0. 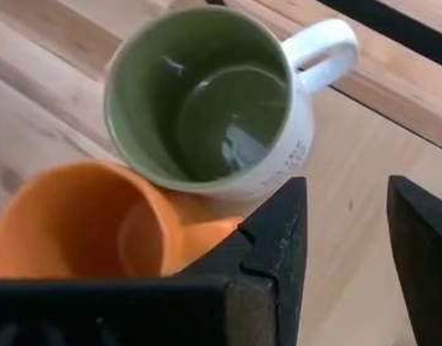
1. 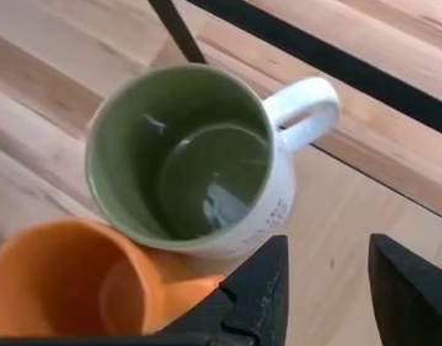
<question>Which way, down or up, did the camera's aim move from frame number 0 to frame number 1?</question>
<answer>up</answer>
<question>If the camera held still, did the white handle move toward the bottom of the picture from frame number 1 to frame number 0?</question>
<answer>no</answer>
